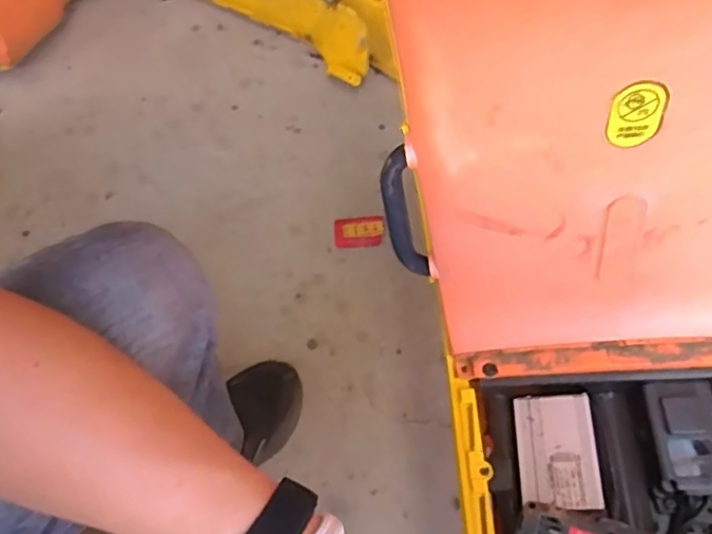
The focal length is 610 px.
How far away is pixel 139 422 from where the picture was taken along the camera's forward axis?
0.279m

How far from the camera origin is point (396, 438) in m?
0.804

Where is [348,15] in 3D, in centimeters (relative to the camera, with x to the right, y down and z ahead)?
(-1.3, -43.1, 105.3)

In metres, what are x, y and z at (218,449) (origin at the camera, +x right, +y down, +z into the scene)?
(-0.066, 0.088, 0.297)

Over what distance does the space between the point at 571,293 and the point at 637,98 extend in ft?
0.659

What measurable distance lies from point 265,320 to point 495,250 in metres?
0.426

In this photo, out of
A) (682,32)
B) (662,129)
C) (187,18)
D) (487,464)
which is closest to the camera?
(682,32)

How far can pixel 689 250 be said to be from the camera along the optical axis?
0.488 metres

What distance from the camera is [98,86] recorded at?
1.028m

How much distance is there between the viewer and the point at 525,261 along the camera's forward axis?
19.98 inches

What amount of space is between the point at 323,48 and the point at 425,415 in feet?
2.077

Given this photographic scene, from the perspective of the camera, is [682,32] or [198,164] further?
[198,164]

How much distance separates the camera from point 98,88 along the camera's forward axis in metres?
1.025

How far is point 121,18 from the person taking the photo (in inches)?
43.31

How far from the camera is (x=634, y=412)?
1.898 feet

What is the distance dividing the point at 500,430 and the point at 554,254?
0.187 m

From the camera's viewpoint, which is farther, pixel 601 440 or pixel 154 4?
pixel 154 4

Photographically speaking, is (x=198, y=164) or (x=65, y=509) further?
(x=198, y=164)

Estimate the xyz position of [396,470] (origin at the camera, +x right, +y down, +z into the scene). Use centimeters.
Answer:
(5.1, 26.1, 79.0)

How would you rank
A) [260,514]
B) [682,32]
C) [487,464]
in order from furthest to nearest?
[487,464] > [682,32] > [260,514]

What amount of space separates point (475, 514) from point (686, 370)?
0.228m

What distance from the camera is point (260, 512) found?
0.944 feet

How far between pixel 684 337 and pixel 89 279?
486mm
